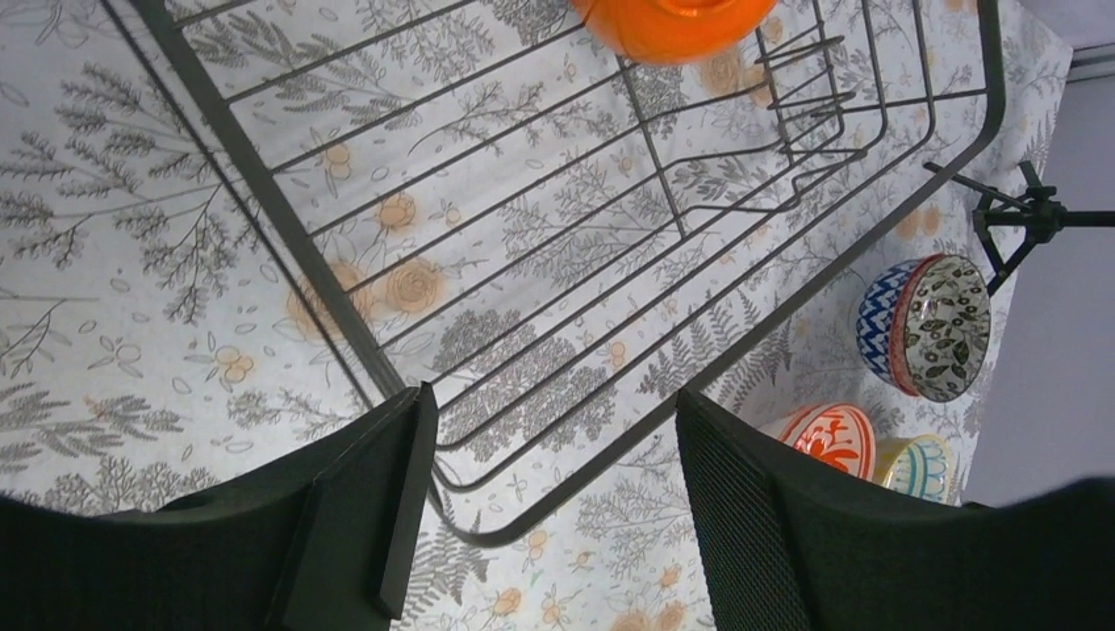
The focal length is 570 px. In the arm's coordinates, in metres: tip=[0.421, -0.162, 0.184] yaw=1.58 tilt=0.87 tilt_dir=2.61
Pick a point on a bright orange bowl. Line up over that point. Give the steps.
Bright orange bowl: at (660, 32)
Spot straight below the gripper: (386, 312)
Gap right in the picture ≈ 0.109 m
Gap up in the picture ≈ 0.133 m
Picture right, in the arm's axes = (cos(yaw), sin(yaw)) = (cos(1.58), sin(1.58)) = (-0.009, 1.000)
Picture up, in the arm's axes = (-sin(yaw), cos(yaw)) = (-1.000, -0.009)
Move = gap right × picture right + gap up × picture up = 0.109 × (-0.009, 1.000) + 0.133 × (-1.000, -0.009) = (-0.134, 0.108) m
Target = tip + move = (0.421, -0.162) + (-0.134, 0.108) = (0.287, -0.054) m
Distance to move = √((-0.134)² + 0.108²) = 0.172 m
Lined up to begin with (within 0.02 m)? 0.172 ≥ 0.02, so no
